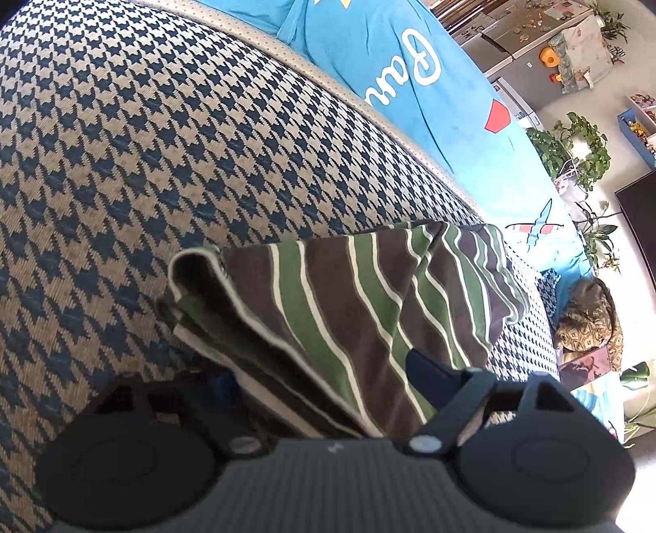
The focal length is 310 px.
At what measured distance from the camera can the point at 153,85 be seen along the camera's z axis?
0.545ft

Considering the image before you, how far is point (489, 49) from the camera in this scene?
159.9cm

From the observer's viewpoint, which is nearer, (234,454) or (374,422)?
(234,454)

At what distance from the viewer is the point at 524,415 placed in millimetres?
64

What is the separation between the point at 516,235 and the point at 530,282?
12.5 centimetres

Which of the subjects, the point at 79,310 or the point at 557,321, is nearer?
the point at 79,310

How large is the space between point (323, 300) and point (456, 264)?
0.601ft

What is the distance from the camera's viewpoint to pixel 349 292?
0.212 meters

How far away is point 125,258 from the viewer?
133 millimetres

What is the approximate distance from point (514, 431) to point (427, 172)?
42.5 centimetres

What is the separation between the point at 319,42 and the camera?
0.951ft

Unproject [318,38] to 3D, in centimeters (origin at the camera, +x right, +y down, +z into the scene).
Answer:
(-1.9, -30.0, 28.5)

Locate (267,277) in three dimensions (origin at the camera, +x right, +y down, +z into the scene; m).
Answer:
(-0.039, -0.003, 0.173)

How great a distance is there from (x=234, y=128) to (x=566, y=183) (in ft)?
6.421

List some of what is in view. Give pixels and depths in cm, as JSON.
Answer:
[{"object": "blue printed cover", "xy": [410, 82], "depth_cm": 34.7}]

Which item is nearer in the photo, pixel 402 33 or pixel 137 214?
pixel 137 214

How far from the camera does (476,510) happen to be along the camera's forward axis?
0.131ft

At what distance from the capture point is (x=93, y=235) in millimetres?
123
